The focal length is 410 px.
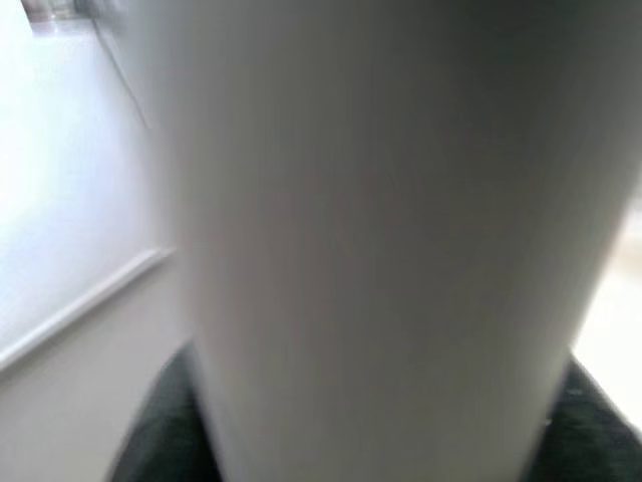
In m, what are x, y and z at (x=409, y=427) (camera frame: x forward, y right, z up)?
(0.062, 0.013, -0.029)

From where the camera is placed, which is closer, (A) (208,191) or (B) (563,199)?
(B) (563,199)

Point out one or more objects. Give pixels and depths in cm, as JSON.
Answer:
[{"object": "leg", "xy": [381, 231], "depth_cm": 5.7}]

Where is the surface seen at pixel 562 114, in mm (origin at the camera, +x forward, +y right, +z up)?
(62, 36, 19)

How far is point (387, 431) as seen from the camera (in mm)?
62

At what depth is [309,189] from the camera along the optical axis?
62 millimetres

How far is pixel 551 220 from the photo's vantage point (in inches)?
2.49

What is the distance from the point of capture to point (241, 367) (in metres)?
0.066

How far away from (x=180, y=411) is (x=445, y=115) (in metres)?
0.057

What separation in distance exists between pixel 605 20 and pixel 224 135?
7.6 cm

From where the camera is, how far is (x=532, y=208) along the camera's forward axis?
0.193 ft

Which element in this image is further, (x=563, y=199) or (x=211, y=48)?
(x=211, y=48)

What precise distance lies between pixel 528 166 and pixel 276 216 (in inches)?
1.52

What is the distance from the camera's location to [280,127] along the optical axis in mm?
68

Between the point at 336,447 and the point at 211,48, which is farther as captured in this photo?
the point at 211,48

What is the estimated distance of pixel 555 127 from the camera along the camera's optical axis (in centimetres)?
6.1

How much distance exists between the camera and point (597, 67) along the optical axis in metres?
0.068
